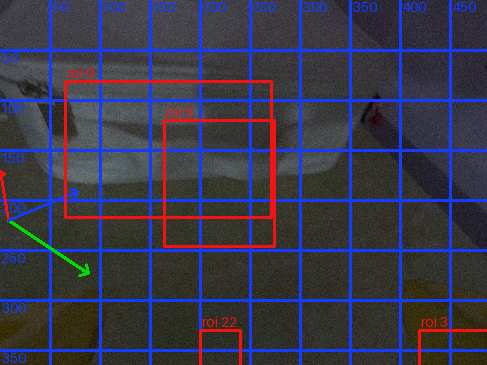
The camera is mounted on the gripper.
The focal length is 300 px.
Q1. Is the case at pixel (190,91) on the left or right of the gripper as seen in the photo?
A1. Left.

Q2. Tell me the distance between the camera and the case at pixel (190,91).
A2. 16.4 centimetres.

